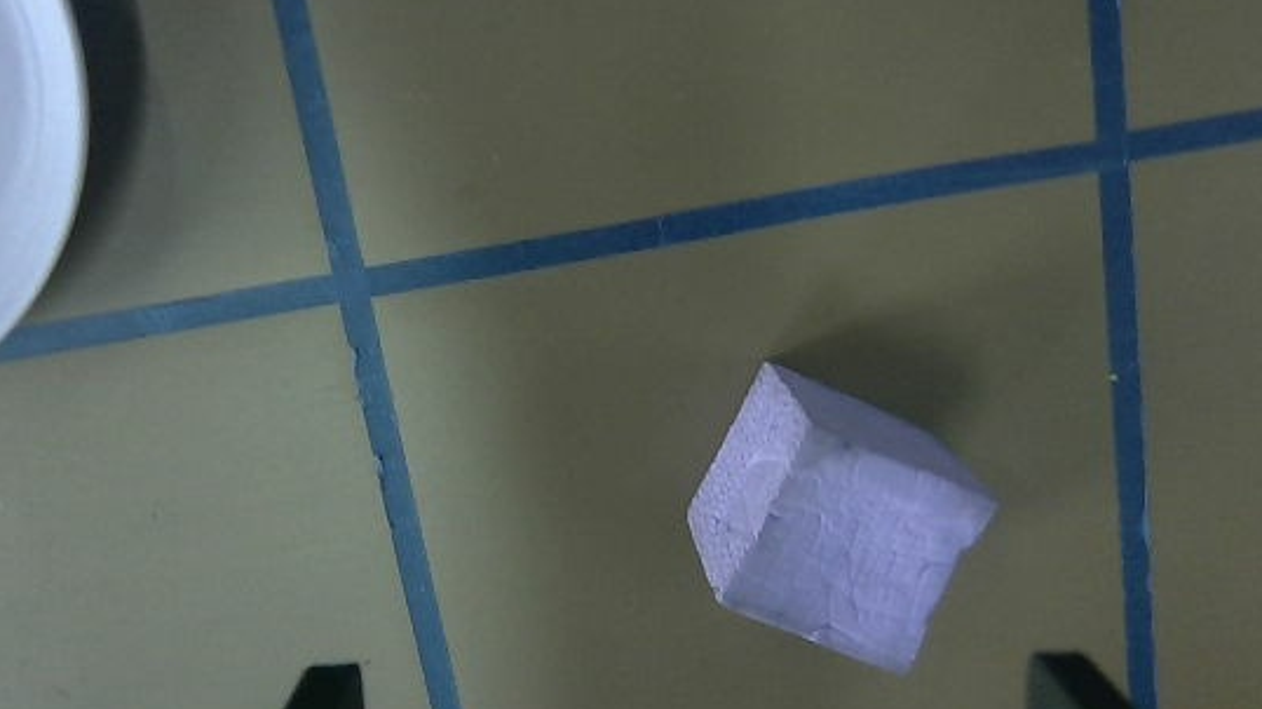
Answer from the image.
### To centre the purple block at column 838, row 515, which direction would be counterproductive to pan, right or left?
Left.

### If the camera had to dodge the purple block at column 838, row 515, which way should it dodge, left or right?
Left.

